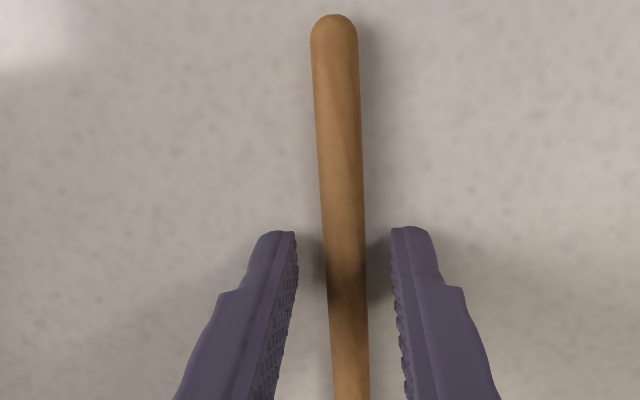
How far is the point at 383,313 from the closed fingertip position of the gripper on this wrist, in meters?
0.02

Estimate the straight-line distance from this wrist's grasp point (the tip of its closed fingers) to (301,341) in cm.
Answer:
3.5

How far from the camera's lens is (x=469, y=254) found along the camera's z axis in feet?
0.54

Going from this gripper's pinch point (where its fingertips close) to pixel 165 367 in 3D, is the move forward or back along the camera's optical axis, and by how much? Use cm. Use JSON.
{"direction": "forward", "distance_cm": 1.9}

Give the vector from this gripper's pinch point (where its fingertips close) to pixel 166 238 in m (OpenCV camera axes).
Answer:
(-0.055, -0.005, 0.002)

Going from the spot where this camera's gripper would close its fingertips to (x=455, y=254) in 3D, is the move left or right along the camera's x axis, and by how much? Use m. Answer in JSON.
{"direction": "right", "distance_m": 0.034}

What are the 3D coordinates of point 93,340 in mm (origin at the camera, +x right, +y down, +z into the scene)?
(-76, 47, 184)

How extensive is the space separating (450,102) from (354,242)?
47 mm

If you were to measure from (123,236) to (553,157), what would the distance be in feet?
0.43

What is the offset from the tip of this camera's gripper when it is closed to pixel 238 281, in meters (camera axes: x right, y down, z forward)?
(-0.033, 0.009, 0.006)

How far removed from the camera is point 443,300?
4.74 inches

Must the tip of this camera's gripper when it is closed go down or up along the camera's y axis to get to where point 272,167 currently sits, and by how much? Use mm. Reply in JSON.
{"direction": "up", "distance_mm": 26}

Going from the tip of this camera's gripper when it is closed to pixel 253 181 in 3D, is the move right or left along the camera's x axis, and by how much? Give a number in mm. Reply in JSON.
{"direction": "left", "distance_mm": 27}

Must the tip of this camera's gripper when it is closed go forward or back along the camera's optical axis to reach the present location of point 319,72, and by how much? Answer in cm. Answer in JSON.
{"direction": "back", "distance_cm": 2.8}

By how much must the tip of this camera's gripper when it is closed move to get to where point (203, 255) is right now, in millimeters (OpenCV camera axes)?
(-44, 1, 3)

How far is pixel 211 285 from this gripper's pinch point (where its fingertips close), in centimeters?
4.4

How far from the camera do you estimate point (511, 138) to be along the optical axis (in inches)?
6.00

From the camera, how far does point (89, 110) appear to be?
157 mm

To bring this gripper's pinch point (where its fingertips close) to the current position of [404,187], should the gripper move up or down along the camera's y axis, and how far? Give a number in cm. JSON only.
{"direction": "up", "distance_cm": 2.0}
